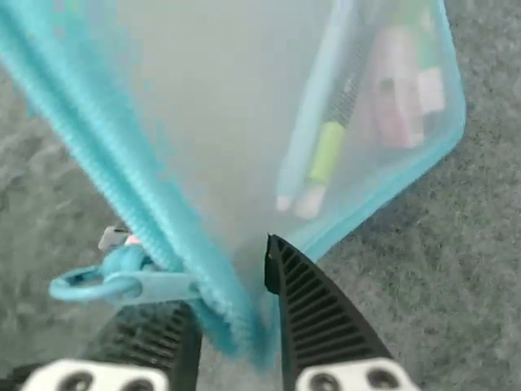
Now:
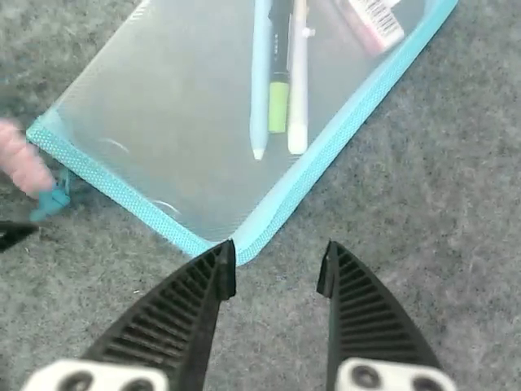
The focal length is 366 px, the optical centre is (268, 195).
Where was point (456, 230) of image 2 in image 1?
[501, 339]
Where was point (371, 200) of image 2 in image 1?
[409, 310]
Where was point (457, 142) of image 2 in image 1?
[493, 245]
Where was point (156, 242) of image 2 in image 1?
hidden
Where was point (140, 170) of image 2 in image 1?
hidden
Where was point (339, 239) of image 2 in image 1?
hidden
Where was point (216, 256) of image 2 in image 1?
on the gripper
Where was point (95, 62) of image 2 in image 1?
hidden
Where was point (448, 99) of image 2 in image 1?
[480, 202]
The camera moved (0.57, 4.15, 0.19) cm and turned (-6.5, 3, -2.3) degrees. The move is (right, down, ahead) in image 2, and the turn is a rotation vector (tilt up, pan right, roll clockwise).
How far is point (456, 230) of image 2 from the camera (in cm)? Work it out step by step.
Same point in image 1: (501, 339)
Lens distortion: small
Without the rotation = (501, 339) rotated by (6.5, -3, 2.3) degrees = (462, 298)
Parallax in y = 298 − 230 = 68 px
Pixels from centre = 298 − 195 = 103 px
Depth = (focal length × move down − pixels from centre × move ahead) ÷ parallax = (366 × 4.15 − 103 × 0.19) ÷ 68 = (1518.9 − 19.57) ÷ 68 = 1499.33 ÷ 68 = 22.0 cm
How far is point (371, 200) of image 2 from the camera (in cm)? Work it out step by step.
Same point in image 1: (409, 310)
Lens distortion: small
Without the rotation = (409, 310) rotated by (6.5, -3, 2.3) degrees = (380, 269)
Parallax in y = 269 − 200 = 69 px
Pixels from centre = 269 − 195 = 74 px
Depth = (focal length × move down − pixels from centre × move ahead) ÷ parallax = (366 × 4.15 − 74 × 0.19) ÷ 69 = (1518.9 − 14.06) ÷ 69 = 1504.84 ÷ 69 = 21.8 cm
